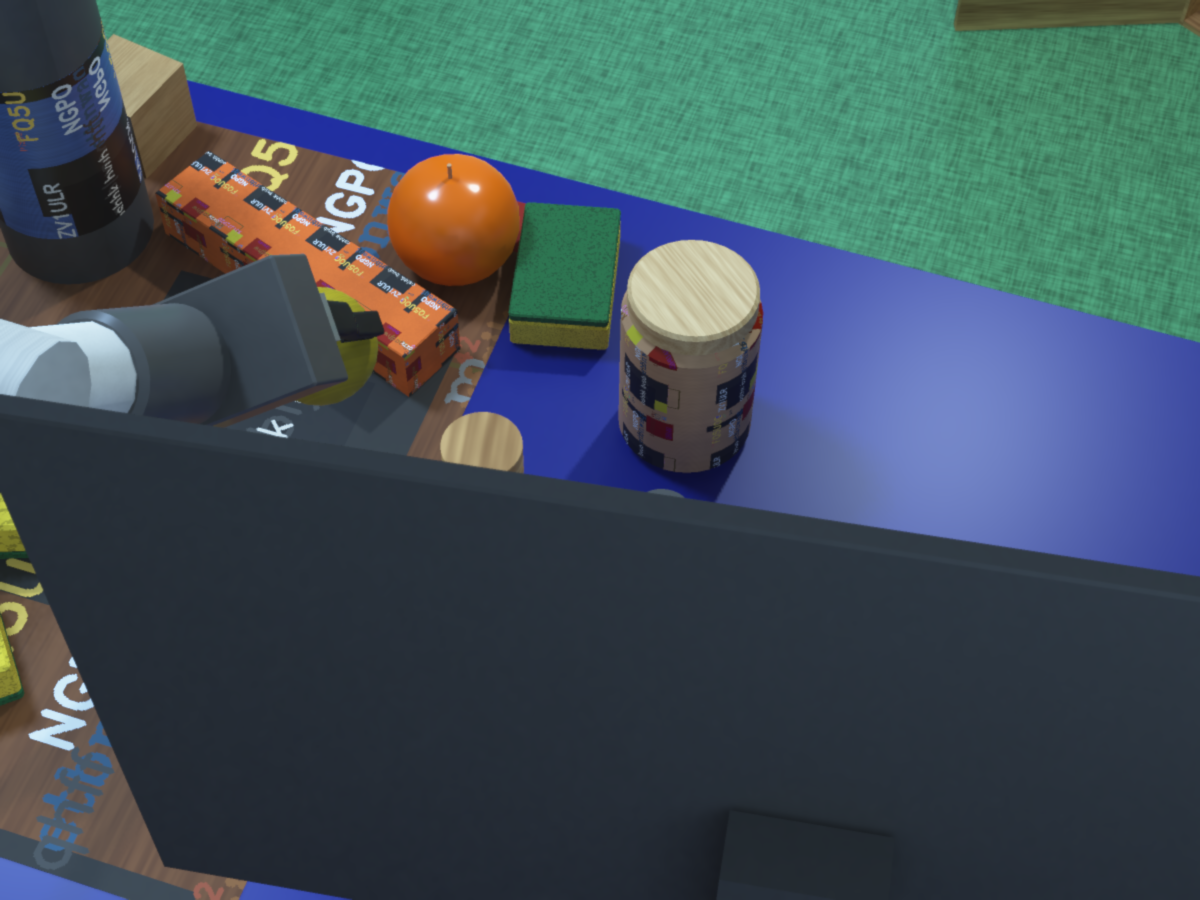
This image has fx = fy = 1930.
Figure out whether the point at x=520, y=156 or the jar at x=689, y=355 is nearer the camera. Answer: The jar at x=689, y=355
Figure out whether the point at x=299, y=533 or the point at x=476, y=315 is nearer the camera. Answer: The point at x=299, y=533
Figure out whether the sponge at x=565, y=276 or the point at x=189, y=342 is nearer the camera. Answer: The point at x=189, y=342
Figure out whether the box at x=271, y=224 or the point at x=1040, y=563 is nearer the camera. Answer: The point at x=1040, y=563
